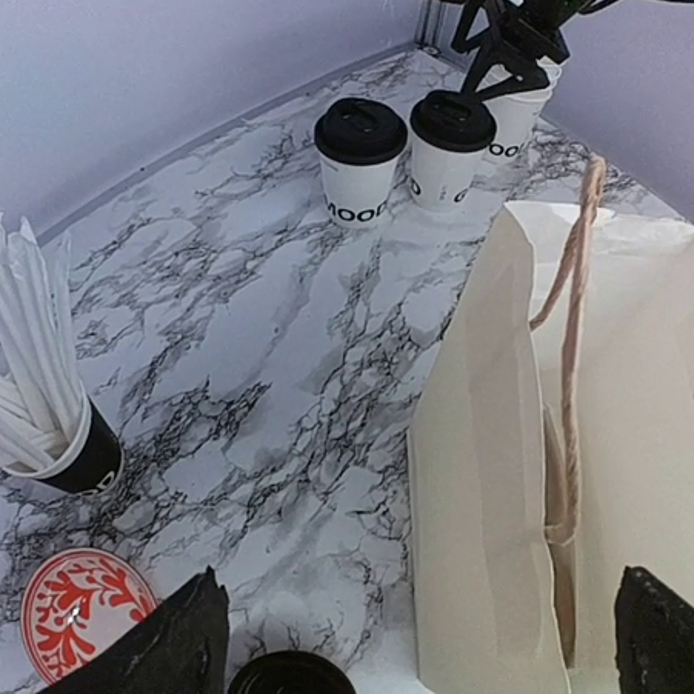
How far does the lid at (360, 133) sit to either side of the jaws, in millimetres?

53 to the left

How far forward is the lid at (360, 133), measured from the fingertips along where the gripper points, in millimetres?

426

